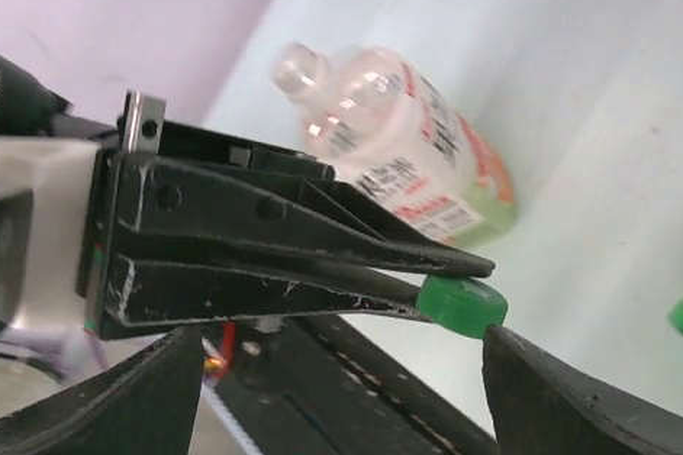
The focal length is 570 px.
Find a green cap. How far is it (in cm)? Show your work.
Position in the image: (463, 306)
Endpoints: (420, 288), (504, 321)
Size in pixels = √((504 − 420)² + (321 − 288)²) = 90 px
True size ≈ 2.9 cm
Distance from the camera = focal length × true size / size in pixels = 570 × 2.9 / 90 = 18.4 cm
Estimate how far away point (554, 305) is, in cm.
40.9
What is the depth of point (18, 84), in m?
0.21
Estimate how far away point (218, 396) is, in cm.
60.7
